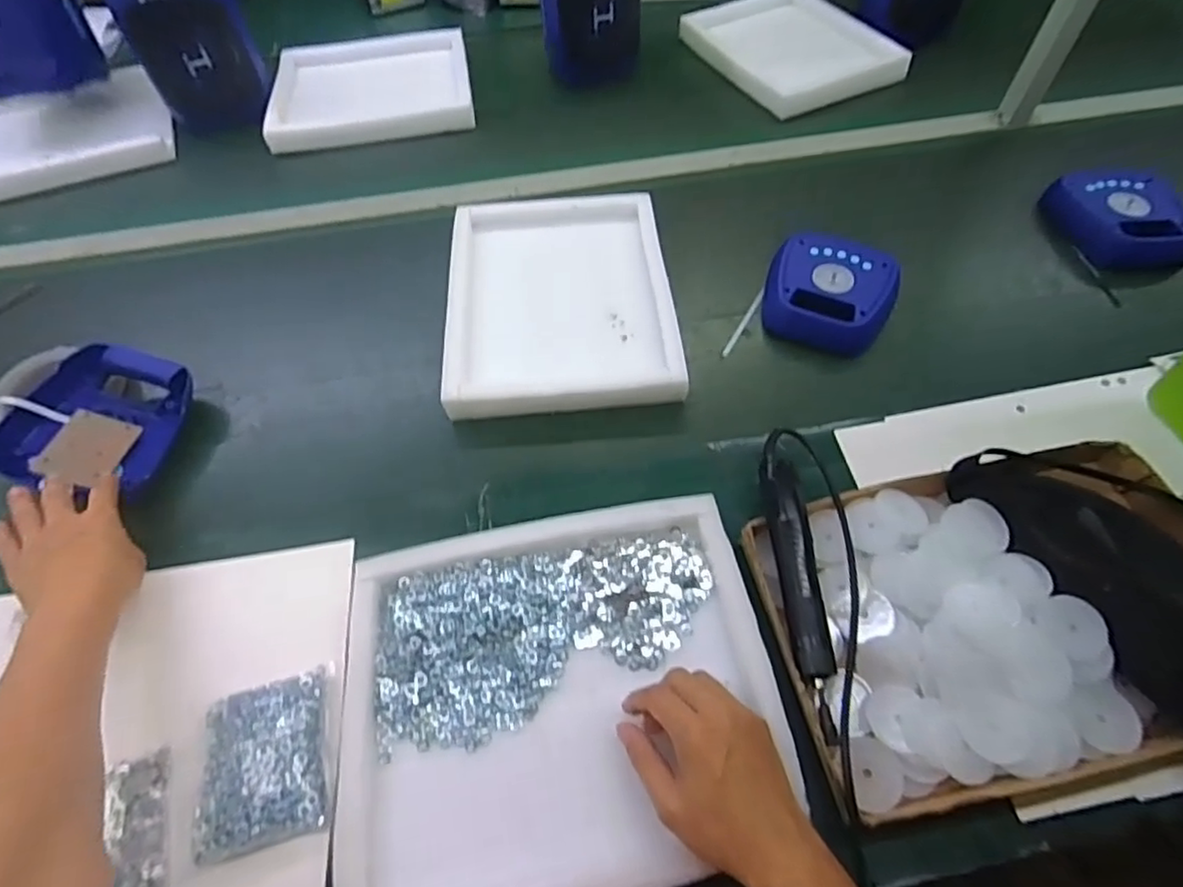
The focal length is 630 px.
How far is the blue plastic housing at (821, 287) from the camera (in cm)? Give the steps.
Opposite edges: (766, 275), (892, 310)
Real span across the line of sight ≈ 16.4 cm
Span in pixels = √((892 − 766)² + (310 − 275)²) = 131 px
Distance = focal length × real span ÷ span in pixels = 630 × 16.4 ÷ 131 = 78.9 cm
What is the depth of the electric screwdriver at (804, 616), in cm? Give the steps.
Opposite edges: (774, 454), (832, 745)
Real span across the line of sight ≈ 26.4 cm
Span in pixels = √((832 − 774)² + (745 − 454)²) = 297 px
Distance = focal length × real span ÷ span in pixels = 630 × 26.4 ÷ 297 = 56.0 cm
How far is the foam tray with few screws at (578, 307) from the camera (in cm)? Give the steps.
Opposite edges: (443, 344), (683, 344)
Real span across the line of sight ≈ 31.3 cm
Span in pixels = 683 − 443 = 240 px
Distance = focal length × real span ÷ span in pixels = 630 × 31.3 ÷ 240 = 82.2 cm
